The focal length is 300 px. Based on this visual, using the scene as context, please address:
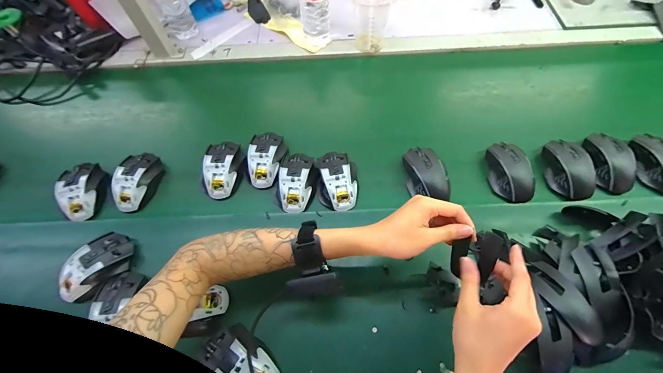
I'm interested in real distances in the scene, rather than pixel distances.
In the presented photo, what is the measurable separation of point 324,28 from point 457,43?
32.8 cm

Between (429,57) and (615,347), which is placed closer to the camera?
(615,347)

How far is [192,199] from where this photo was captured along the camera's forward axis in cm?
56.0

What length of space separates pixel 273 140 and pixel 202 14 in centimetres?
49.7

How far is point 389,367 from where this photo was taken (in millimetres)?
416

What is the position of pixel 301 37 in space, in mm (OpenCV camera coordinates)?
(-76, -372, 744)

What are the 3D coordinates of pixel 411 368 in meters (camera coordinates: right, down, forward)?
(0.111, 0.253, 0.413)

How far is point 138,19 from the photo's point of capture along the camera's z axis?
65.8 centimetres

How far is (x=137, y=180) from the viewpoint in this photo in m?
0.546

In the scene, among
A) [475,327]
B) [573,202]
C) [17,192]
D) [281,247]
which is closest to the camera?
[475,327]

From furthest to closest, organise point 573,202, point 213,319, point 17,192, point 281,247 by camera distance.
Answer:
point 17,192 > point 573,202 > point 213,319 > point 281,247

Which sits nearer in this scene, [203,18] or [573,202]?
[573,202]

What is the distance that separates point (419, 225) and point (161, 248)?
1.440 ft

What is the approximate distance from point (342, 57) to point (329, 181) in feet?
1.225

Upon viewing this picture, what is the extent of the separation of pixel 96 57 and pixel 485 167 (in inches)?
37.09

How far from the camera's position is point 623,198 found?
0.514 metres

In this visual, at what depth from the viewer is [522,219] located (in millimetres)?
505

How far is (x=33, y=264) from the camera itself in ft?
1.679

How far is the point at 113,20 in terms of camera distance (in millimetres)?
704

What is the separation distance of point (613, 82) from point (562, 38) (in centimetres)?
15.0

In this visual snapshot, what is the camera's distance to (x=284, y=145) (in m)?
0.585

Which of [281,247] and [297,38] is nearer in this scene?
[281,247]

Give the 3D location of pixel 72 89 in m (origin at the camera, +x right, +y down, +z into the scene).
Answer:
(-0.623, -0.233, 0.713)
